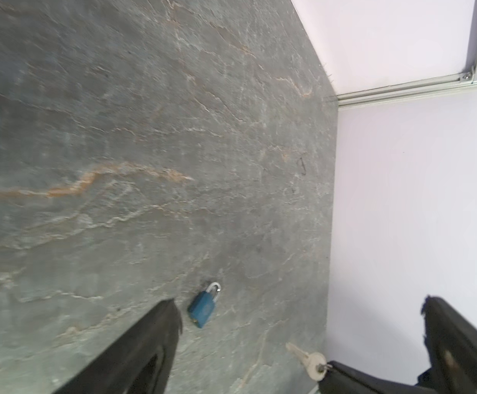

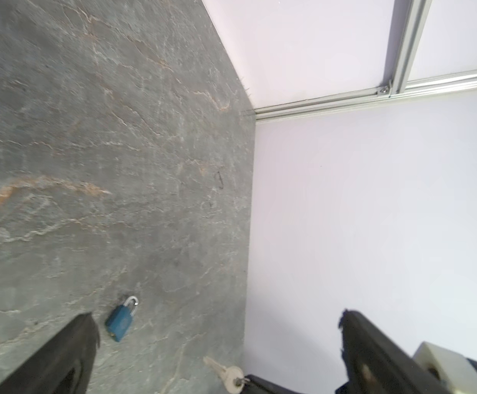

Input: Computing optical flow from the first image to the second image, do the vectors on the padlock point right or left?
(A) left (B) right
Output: A
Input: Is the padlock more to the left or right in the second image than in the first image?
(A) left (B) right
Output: A
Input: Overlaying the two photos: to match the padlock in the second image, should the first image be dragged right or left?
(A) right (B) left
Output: B
